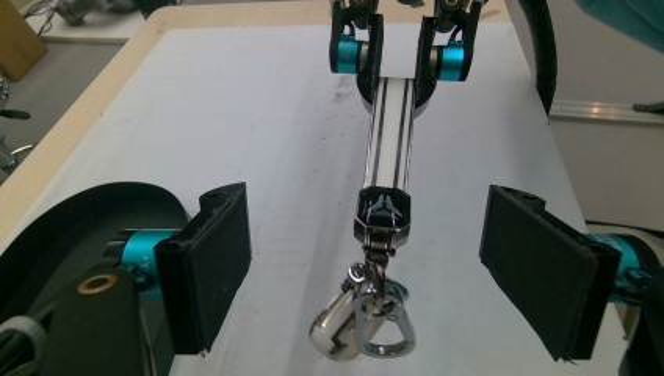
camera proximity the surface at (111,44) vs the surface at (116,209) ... surface at (116,209)
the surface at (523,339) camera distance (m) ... 0.226
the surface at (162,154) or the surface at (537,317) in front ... surface at (537,317)
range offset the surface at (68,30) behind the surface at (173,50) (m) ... 1.430
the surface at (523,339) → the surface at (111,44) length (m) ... 2.266
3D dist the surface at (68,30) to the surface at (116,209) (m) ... 2.247
